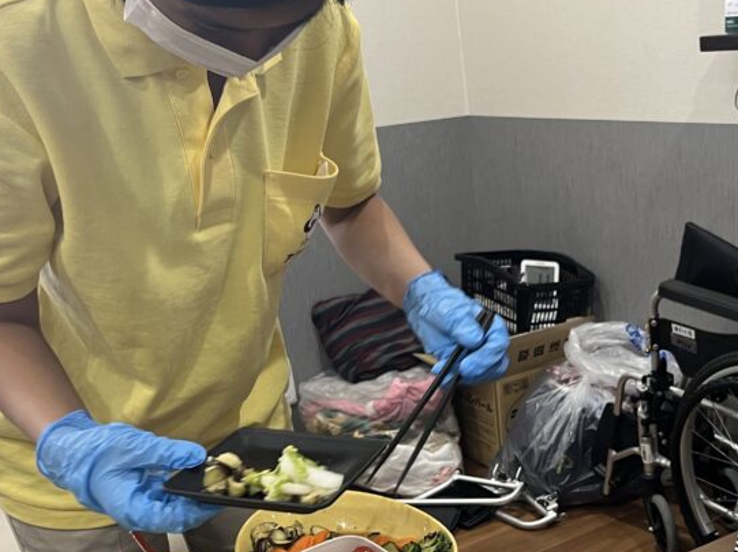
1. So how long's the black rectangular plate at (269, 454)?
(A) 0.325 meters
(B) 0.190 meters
(B) 0.190 meters
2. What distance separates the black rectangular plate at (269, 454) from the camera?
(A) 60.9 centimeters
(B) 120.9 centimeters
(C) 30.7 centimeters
(B) 120.9 centimeters
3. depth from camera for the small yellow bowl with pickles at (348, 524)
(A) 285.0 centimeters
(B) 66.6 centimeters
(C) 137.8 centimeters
(C) 137.8 centimeters
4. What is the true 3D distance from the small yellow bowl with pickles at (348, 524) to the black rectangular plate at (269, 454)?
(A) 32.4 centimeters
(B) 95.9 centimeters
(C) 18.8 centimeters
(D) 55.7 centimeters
(C) 18.8 centimeters
